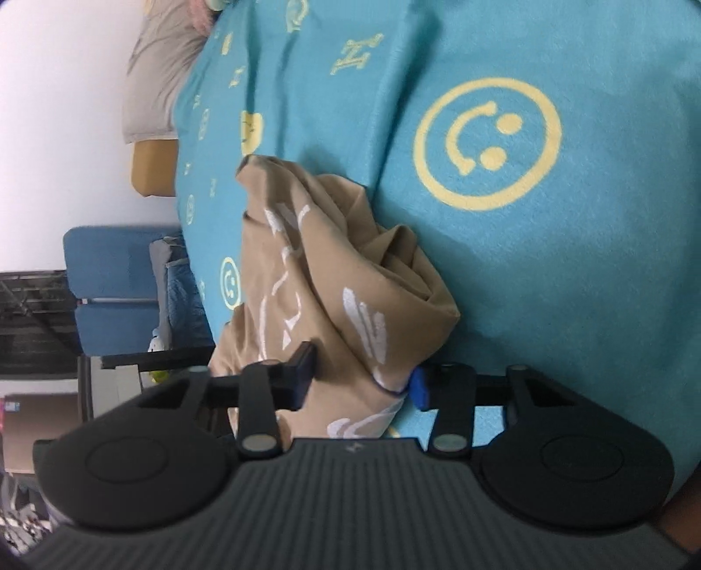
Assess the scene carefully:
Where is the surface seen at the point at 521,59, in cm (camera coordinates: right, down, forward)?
(8.1, -10.4, 12.0)

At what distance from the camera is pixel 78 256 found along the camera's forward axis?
3.421 ft

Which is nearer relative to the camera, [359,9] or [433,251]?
[433,251]

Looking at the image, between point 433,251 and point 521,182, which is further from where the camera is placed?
point 433,251

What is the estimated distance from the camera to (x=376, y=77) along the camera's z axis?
0.200 metres

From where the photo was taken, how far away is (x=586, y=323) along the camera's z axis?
4.13 inches

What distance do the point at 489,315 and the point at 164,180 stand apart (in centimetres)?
121.1

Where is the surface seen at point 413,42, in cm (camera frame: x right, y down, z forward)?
(3.5, -14.3, 16.4)

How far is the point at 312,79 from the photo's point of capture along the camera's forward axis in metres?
0.272

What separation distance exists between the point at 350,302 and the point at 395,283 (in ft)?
0.062

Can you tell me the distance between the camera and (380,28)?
0.667 ft

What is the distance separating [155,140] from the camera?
0.901 m

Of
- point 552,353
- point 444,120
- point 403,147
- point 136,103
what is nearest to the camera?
point 552,353

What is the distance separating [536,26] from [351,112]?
14.6 centimetres

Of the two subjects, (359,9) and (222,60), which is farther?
(222,60)

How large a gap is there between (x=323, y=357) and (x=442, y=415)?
7.1cm

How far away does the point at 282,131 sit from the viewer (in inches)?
11.81

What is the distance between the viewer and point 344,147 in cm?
22.2

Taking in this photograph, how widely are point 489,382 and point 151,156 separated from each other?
122.2cm

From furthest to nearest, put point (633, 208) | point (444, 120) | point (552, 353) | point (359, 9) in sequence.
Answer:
point (359, 9)
point (444, 120)
point (552, 353)
point (633, 208)

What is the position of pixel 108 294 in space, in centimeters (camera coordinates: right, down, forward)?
(-116.2, 10.6, 120.0)

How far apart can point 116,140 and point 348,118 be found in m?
1.224

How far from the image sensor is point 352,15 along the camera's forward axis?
23.5 centimetres
